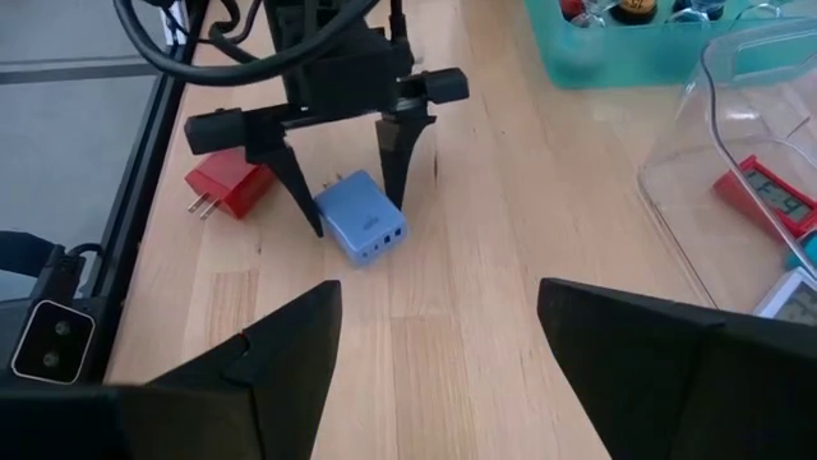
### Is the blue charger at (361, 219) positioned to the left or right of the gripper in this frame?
left

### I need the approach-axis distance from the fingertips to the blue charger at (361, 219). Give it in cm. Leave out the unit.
17.8

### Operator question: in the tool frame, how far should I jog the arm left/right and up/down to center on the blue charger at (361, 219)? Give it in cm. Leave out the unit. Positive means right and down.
(-4.3, 4.1)

